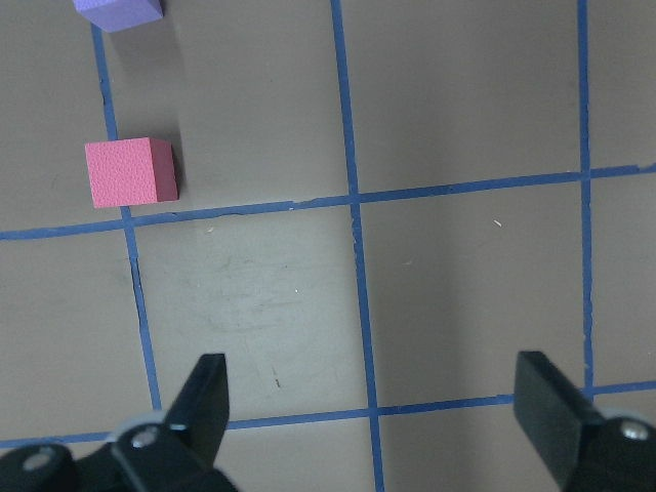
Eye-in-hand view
* **planar TCP move to the pinkish-red block @ (130, 171):** 20.6 centimetres left, 4.6 centimetres up
* **planar TCP move to the purple block @ (113, 15):** 22.5 centimetres left, 18.7 centimetres up
* **distance from camera to the purple block @ (113, 15):** 44.2 centimetres
* **the pinkish-red block @ (130, 171) depth along approach from the fingertips:** 28.9 centimetres
